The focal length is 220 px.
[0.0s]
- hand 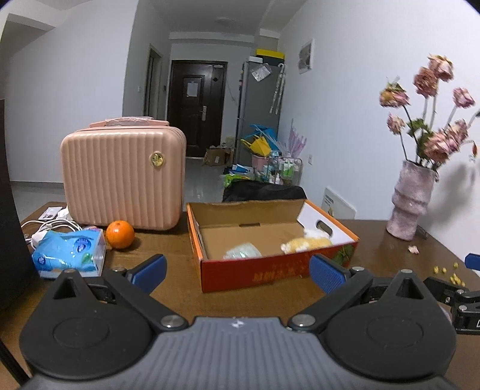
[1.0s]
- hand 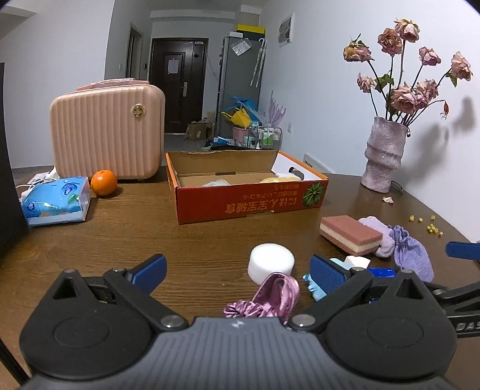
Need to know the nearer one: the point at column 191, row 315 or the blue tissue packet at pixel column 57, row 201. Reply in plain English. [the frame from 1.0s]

The point at column 191, row 315 sits closer.

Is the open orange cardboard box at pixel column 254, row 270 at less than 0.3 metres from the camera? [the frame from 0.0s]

No

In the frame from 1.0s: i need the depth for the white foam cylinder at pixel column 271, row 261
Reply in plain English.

0.28 metres.

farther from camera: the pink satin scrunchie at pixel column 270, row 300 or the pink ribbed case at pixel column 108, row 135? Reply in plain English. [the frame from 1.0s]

Probably the pink ribbed case.

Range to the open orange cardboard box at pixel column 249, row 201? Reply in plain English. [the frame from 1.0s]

Approximately 0.41 metres.

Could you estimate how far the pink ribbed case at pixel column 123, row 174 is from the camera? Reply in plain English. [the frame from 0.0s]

Depth: 0.43 metres.

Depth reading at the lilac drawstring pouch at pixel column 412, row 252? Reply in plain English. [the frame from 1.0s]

Approximately 0.29 metres.

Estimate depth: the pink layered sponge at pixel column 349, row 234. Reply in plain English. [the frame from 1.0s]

Around 0.32 metres.

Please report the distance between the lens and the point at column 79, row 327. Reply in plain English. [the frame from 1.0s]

Roughly 0.05 metres from the viewpoint.

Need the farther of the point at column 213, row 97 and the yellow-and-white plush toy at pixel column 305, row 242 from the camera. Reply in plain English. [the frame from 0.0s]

The point at column 213, row 97 is the farther one.

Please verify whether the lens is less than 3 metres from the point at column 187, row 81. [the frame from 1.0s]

No

